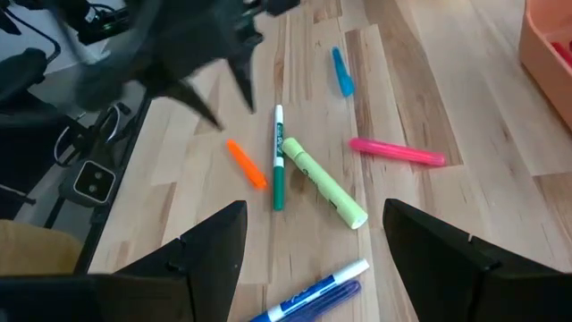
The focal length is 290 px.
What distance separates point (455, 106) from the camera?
287 mm

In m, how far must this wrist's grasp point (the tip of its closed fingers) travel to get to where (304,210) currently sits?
0.175

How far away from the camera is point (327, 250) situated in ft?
0.834

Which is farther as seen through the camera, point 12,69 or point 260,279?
point 12,69

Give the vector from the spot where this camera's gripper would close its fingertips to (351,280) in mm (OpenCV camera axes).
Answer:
(38, 77, 123)

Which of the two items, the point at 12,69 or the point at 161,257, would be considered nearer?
the point at 161,257

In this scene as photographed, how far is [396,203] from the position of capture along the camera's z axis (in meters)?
0.101

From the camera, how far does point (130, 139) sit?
1.429 ft

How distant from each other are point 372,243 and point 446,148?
4.46 inches

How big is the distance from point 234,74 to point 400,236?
0.218 metres

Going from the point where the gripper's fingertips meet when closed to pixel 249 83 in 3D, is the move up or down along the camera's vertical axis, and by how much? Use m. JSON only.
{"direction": "up", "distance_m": 0.089}

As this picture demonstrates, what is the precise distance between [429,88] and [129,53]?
282 mm

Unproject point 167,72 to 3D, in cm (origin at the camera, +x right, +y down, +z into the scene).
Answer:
(-9.2, -6.5, 21.3)

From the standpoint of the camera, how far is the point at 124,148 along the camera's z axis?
1.408 ft

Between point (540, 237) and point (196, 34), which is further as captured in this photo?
point (540, 237)

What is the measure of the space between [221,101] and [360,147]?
22.0cm

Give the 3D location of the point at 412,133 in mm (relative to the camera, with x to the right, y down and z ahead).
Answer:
(120, -27, 287)

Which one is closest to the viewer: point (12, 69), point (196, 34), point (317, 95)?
point (196, 34)

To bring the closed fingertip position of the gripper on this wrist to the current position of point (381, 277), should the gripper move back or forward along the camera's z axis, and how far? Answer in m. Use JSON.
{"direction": "forward", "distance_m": 0.120}

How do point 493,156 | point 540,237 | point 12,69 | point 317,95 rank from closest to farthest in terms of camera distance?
point 540,237
point 493,156
point 317,95
point 12,69

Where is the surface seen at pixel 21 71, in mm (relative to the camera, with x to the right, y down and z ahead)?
(-1266, -421, 1344)

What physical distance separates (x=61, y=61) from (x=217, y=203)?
350.9cm

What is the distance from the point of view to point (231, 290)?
0.088 meters

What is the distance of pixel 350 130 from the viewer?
1.029 ft

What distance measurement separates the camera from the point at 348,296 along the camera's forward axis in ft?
0.742

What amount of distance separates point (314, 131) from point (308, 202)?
0.282 ft

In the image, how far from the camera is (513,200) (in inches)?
8.94
